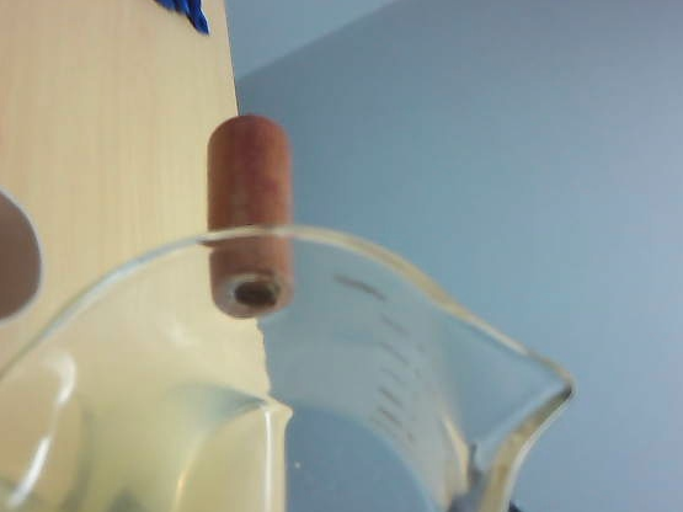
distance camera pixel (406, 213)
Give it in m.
Around 1.928 m.
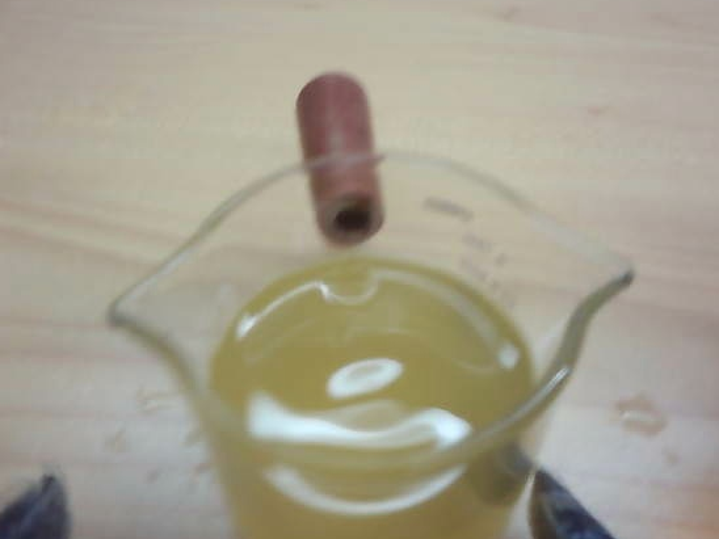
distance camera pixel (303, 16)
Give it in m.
Around 0.276 m.
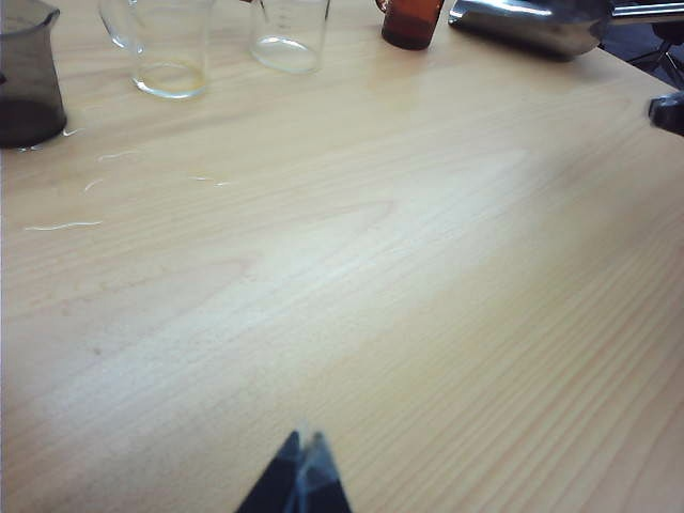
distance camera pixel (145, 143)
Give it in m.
Around 0.286 m.
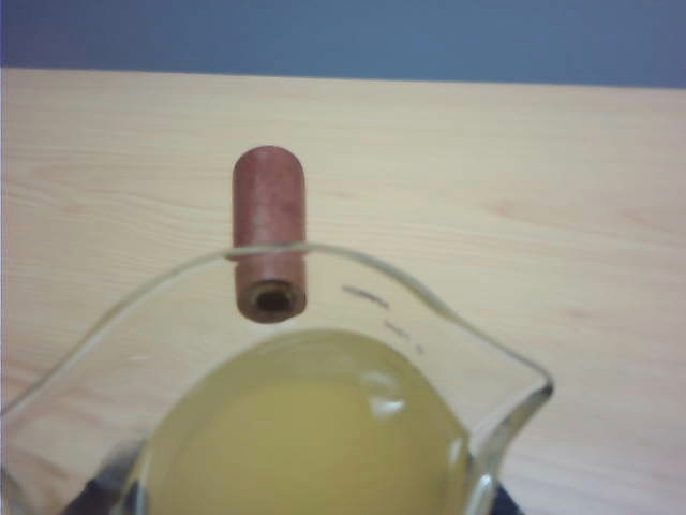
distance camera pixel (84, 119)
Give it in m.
Around 0.403 m.
